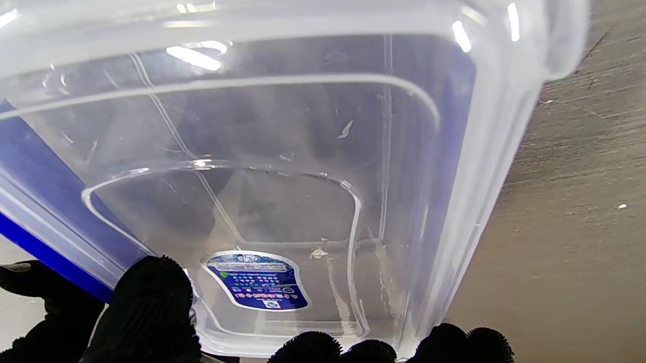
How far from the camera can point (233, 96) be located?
113mm

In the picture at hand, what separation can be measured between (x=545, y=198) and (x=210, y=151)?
0.18 meters

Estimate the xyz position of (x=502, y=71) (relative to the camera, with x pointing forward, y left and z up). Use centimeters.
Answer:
(10.5, -5.4, 3.3)

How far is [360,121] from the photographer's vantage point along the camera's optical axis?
0.12 meters

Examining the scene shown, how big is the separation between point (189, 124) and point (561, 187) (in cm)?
18.5

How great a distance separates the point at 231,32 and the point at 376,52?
4.3 cm

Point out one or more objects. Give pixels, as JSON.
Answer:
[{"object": "blue sticker", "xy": [257, 279]}]

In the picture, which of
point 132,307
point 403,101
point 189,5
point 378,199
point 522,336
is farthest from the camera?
point 522,336

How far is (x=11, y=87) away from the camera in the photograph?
0.359ft

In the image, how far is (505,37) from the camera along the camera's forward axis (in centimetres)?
9.8

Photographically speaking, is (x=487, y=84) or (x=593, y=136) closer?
(x=487, y=84)

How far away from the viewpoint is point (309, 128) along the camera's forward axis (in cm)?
12.1

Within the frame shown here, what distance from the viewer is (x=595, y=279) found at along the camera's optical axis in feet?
0.83

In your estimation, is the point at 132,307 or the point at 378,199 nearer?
the point at 132,307

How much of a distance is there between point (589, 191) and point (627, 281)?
0.428 feet

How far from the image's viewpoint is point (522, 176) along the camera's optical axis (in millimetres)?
171

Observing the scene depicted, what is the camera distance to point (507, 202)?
0.598ft

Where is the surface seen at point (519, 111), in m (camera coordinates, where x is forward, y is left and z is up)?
(0.121, -0.069, 0.024)
